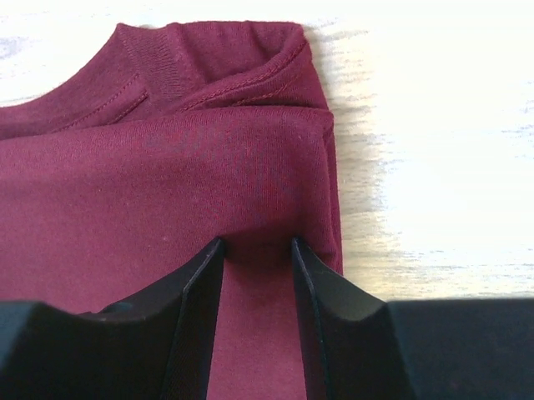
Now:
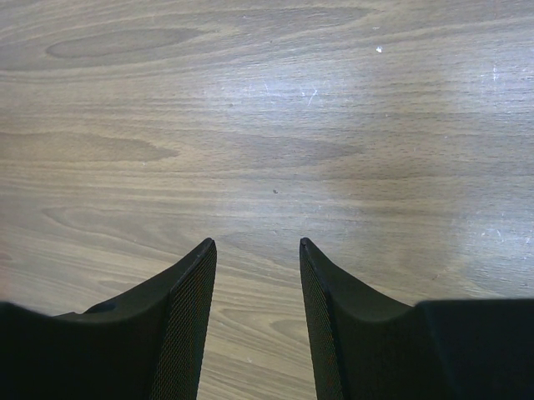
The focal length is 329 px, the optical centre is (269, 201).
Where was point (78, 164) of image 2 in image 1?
out of view
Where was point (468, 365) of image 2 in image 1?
on the gripper
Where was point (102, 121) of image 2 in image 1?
out of view
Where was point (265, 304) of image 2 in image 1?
hidden
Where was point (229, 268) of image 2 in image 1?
hidden
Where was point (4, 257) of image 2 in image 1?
out of view
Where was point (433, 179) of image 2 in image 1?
[371, 215]
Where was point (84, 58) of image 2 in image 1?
out of view
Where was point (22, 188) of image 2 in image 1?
out of view
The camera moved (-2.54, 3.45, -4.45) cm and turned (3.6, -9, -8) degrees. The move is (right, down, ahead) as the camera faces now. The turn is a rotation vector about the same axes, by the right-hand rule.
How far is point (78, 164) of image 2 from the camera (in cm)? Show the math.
Match in image 1: out of view, so can't triangulate
Depth ≈ 29.2 cm
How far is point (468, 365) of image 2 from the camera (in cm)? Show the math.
Match in image 1: it moves with the camera, so can't triangulate
Depth ≈ 3.0 cm
